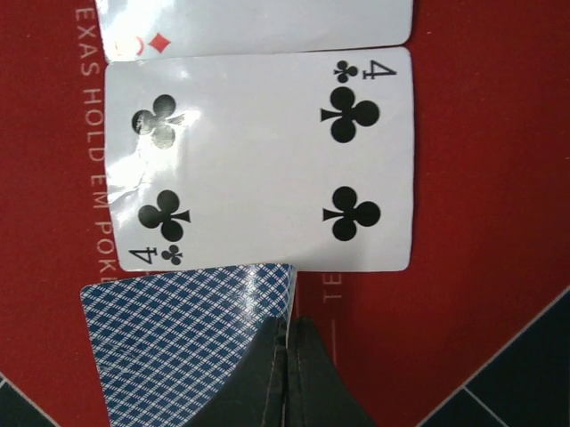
Prompt: What distance is point x=309, y=310 from the camera at? [cm] Leave out the unit.
Response: 10.1

Prompt: What distance is point x=349, y=93 from the camera at? [cm] Leave out the unit.
Response: 9.3

Prompt: What distance is point x=418, y=331 from the camera at? [cm] Leave out the unit.
Response: 10.0

Prompt: What distance is point x=339, y=350 from the camera at? [cm] Leave out the unit.
Response: 10.2

Prompt: What distance is point x=400, y=382 from the camera at? [cm] Leave out the unit.
Response: 10.2

Prompt: What distance is point x=235, y=152 from the camera at? [cm] Leave out the unit.
Response: 9.7

Prompt: What's the distance to point x=319, y=76 from the camera position? [cm] Leave out the unit.
Response: 9.3

Prompt: Give the 3D distance separating point x=319, y=76 and point x=235, y=152. [cm] Leave out the unit.
Response: 3.0

